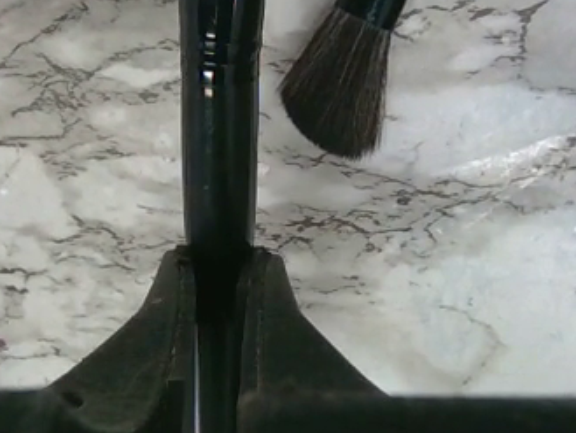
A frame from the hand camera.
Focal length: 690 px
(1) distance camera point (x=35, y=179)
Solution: 19.2 centimetres.
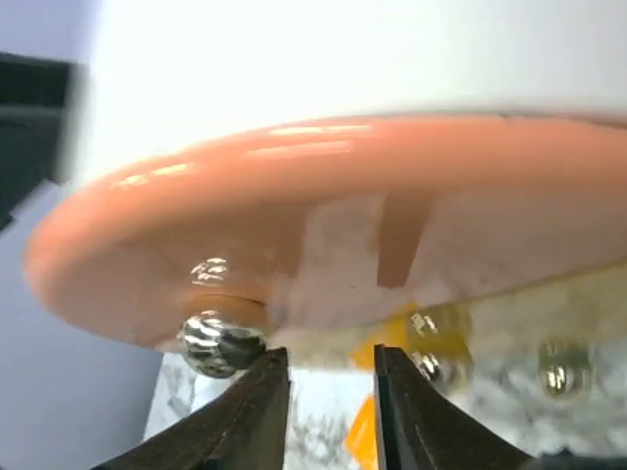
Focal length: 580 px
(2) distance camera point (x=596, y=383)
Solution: 27.2 centimetres.
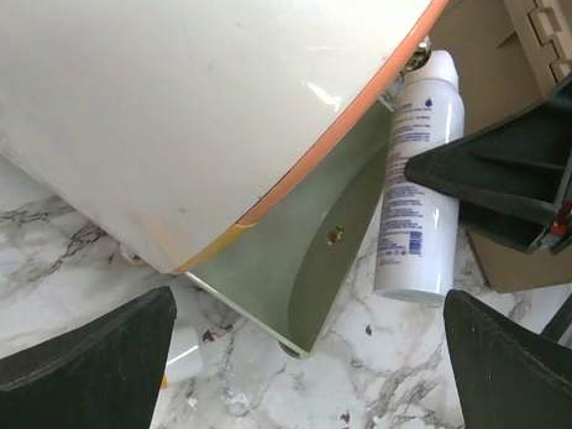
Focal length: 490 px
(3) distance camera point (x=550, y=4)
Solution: 40.7 centimetres.
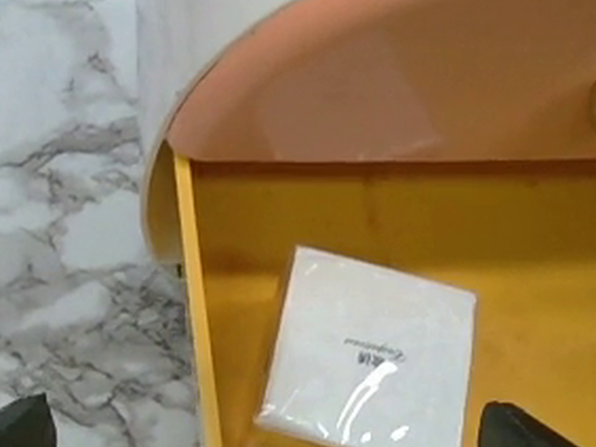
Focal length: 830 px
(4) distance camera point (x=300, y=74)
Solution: 19.2 centimetres.
